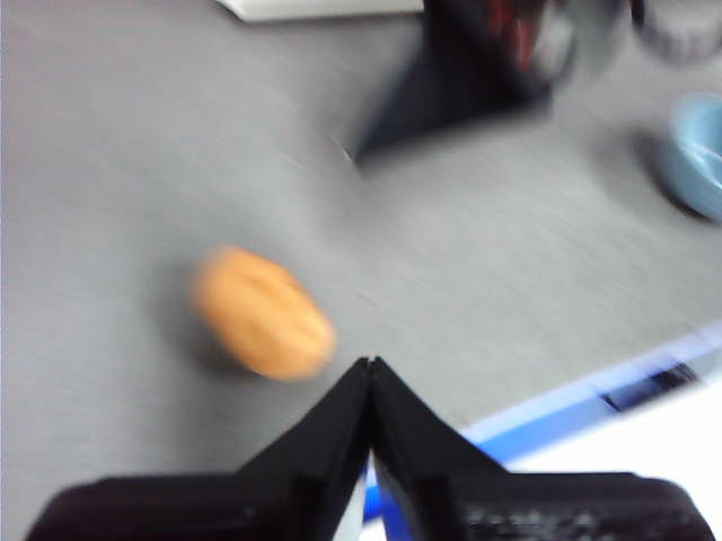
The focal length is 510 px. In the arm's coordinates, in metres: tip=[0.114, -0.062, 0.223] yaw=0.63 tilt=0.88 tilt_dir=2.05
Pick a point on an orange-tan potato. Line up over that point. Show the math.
Orange-tan potato: pixel (262, 315)
Spot straight below the gripper: (310, 494)
Gap right in the picture ≈ -0.038 m
Gap up in the picture ≈ 0.092 m
Picture right, in the arm's axes = (cos(yaw), sin(yaw)) = (cos(0.63), sin(0.63)) = (0.808, 0.589)
Picture up, in the arm's axes = (-sin(yaw), cos(yaw)) = (-0.589, 0.808)
Move = gap right × picture right + gap up × picture up = -0.038 × (0.808, 0.589) + 0.092 × (-0.589, 0.808) = (-0.085, 0.052) m
Goal = tip + move = (0.114, -0.062) + (-0.085, 0.052) = (0.029, -0.010) m
Distance to move = √((-0.085)² + 0.052²) = 0.100 m
Lined up before moving (within 0.02 m)? 0.100 ≥ 0.02, so no
